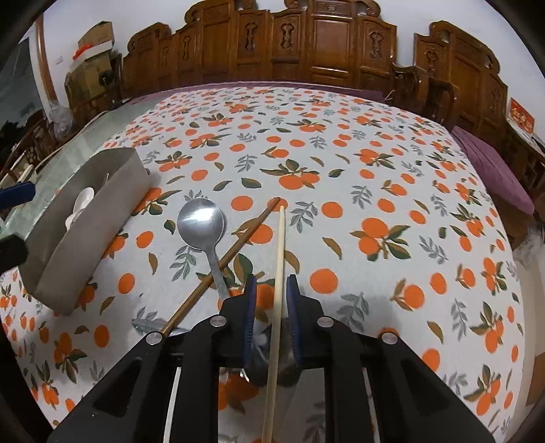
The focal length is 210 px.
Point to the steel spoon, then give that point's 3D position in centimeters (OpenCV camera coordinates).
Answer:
(204, 232), at (-5.6, 0.2, 17.1)

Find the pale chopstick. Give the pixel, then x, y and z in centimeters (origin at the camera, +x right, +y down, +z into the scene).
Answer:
[280, 259], at (0.7, 2.3, 16.2)

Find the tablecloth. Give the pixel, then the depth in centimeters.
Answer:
[375,170], 23.2 centimeters

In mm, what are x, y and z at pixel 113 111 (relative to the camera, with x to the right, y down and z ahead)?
(-740, -556, 653)

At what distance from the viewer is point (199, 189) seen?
0.727ft

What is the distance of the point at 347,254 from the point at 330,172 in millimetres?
108

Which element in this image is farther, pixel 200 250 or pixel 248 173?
pixel 248 173

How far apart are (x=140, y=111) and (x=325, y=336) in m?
0.75

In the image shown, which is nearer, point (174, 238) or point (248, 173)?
point (174, 238)

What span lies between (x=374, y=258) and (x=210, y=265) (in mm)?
134

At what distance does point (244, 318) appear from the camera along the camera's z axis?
84 mm

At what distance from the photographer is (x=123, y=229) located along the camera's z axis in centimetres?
19.2

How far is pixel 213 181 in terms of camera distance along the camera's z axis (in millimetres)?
228

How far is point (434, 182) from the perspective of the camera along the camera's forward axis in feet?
0.72

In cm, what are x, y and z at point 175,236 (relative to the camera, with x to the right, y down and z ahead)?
(-9.0, 0.6, 18.3)

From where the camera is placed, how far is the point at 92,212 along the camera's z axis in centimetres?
15.0

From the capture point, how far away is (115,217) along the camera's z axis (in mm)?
181

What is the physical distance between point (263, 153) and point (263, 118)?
12.5 centimetres

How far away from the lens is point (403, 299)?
135mm

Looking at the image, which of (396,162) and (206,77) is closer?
(396,162)
